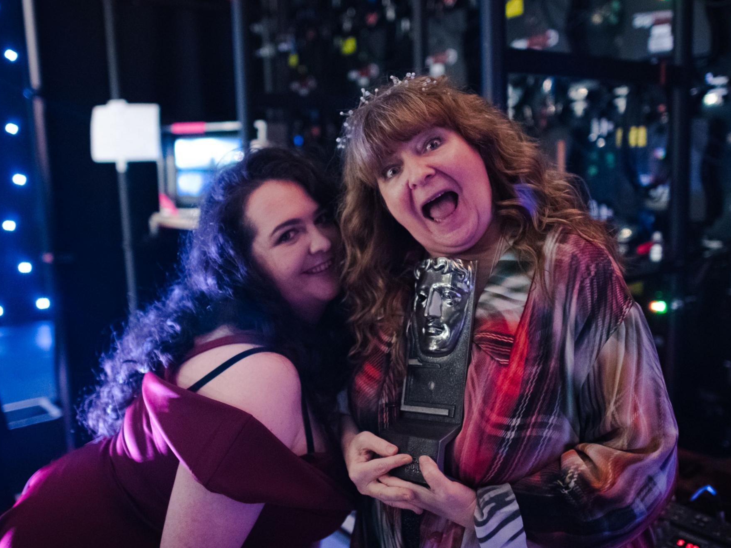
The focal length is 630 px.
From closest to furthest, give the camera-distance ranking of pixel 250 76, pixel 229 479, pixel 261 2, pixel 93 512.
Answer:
1. pixel 229 479
2. pixel 93 512
3. pixel 250 76
4. pixel 261 2

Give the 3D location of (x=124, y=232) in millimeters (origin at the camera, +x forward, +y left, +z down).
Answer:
(4382, 1683, -289)

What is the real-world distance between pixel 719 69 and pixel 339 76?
2507mm

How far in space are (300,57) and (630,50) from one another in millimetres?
2435

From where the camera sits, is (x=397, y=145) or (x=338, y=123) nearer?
(x=397, y=145)

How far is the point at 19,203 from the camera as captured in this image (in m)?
3.98

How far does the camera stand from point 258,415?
110 centimetres

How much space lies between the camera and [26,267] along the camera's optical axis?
4.02 metres

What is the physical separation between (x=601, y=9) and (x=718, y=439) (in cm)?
204

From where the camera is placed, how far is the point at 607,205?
310cm

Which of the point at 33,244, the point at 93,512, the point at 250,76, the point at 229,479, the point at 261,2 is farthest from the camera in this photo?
the point at 261,2

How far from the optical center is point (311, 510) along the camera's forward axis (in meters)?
1.19

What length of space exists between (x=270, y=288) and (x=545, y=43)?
8.11 ft

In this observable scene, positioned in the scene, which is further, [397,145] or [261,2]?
[261,2]

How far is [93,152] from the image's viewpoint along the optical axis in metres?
3.89

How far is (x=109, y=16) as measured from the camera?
421 cm

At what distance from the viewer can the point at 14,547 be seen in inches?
47.3

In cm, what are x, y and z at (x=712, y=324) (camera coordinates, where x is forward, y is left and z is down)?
(281, -156, 22)

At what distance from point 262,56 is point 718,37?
2719mm

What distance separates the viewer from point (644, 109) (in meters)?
2.93

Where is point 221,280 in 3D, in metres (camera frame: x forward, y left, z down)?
(1.30, 0.30, 0.01)

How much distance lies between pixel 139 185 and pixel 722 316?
4.17 m
